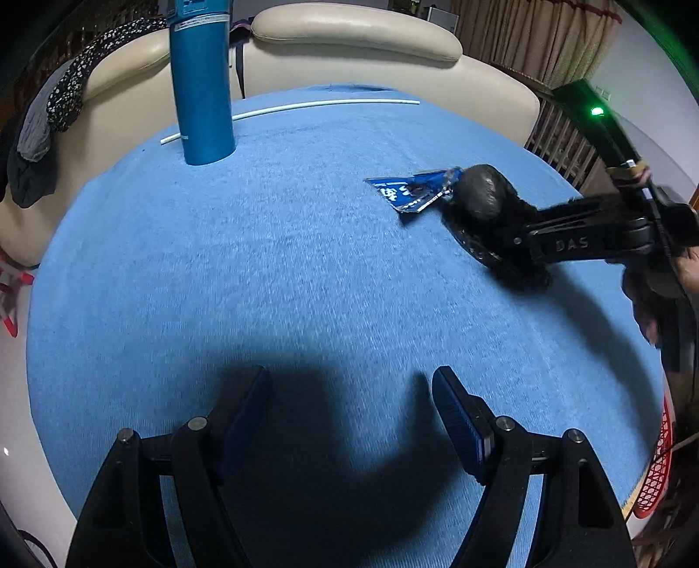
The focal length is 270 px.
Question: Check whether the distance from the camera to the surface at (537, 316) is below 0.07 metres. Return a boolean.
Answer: false

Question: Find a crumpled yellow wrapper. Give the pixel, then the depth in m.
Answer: not in the image

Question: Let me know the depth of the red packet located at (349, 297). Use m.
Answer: not visible

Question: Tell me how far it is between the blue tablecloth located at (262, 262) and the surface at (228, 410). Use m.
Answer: 0.108 metres

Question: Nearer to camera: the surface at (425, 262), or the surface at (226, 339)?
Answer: the surface at (226, 339)

